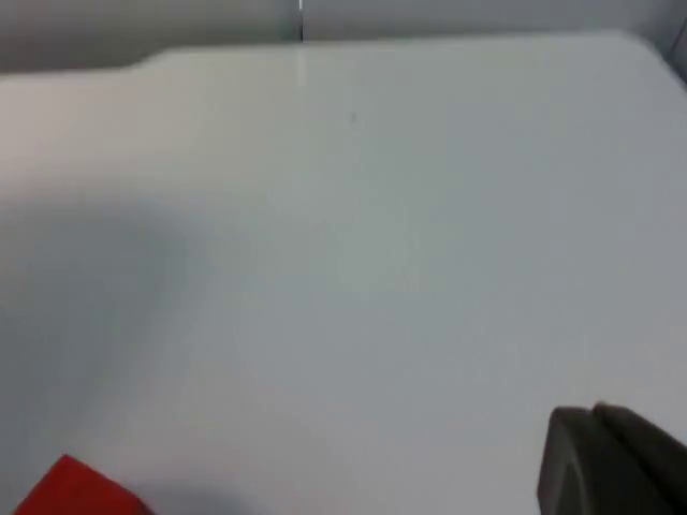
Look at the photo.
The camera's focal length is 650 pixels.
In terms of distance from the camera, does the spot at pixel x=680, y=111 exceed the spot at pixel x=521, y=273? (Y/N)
Y.

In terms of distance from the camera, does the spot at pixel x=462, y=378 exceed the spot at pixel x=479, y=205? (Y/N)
N.

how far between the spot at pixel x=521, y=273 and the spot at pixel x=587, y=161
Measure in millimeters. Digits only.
120

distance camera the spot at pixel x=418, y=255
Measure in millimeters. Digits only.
442

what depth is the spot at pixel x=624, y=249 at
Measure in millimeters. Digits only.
446

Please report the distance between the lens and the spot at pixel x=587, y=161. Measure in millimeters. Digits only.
492

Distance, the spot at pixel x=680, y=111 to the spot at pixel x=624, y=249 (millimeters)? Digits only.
157

